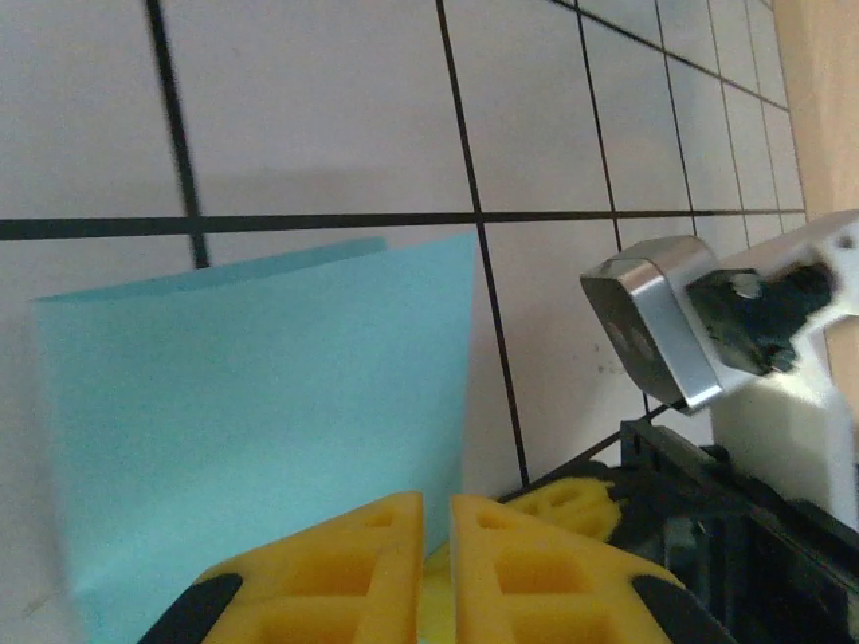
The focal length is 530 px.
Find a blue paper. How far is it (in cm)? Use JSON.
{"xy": [224, 416], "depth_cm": 12.2}
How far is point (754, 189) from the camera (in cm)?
41.9
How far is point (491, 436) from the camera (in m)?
0.182
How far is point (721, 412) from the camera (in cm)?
15.6
